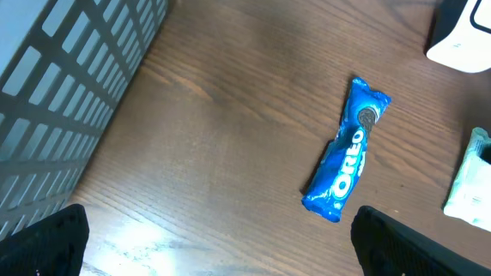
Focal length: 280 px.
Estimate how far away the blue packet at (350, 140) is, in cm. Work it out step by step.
Actual size ≈ 18.0 cm
Endpoints: (319, 214), (372, 91)
Apparent size = √((372 − 319)² + (214 − 91)²) = 134 px
Distance = focal length × actual size ÷ apparent size = 280 × 18.0 ÷ 134 = 37.6 cm
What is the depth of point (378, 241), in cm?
8.1
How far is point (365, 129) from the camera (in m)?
0.348
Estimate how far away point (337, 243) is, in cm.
36.9
